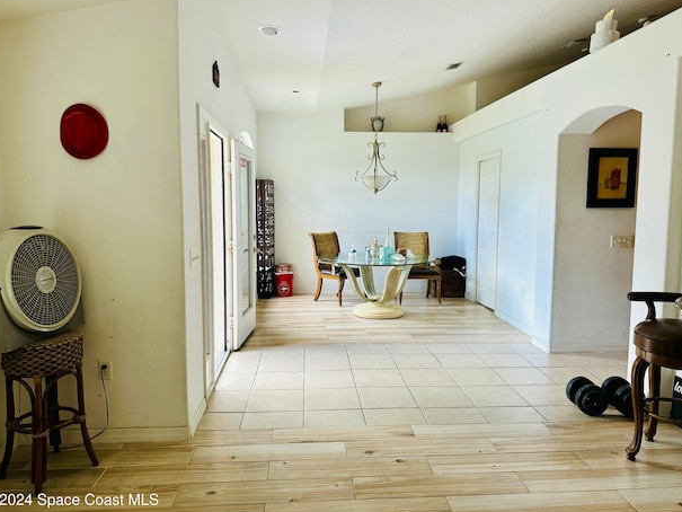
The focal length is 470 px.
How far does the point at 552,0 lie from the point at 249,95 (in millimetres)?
3501

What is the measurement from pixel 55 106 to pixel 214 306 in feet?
7.15

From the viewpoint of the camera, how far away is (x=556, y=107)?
4.23 meters

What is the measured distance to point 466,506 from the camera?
2123 mm

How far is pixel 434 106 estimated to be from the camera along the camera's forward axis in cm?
744

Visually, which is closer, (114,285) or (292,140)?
(114,285)

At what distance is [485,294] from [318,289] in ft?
7.66

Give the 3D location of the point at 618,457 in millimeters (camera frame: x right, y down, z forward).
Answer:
(1530, 1110, 2551)

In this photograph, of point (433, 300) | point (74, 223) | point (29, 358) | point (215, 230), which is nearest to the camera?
point (29, 358)

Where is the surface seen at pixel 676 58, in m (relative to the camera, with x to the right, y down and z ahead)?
(2.07, -1.22, 2.84)

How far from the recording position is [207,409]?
124 inches

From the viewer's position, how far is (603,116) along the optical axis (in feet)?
12.7

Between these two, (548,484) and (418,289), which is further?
(418,289)

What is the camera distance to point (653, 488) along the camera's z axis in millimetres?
2262

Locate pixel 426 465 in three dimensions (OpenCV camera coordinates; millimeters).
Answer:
(455, 1109, 2466)

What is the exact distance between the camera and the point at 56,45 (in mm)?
2488

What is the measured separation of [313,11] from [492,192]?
3.74m

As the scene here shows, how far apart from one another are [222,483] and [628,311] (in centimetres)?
396

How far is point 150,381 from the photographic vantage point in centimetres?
268

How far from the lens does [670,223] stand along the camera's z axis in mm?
2899

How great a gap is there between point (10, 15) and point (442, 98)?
242 inches

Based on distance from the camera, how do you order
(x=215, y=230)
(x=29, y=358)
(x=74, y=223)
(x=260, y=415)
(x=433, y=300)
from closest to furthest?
(x=29, y=358)
(x=74, y=223)
(x=260, y=415)
(x=215, y=230)
(x=433, y=300)

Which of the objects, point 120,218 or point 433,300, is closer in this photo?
point 120,218
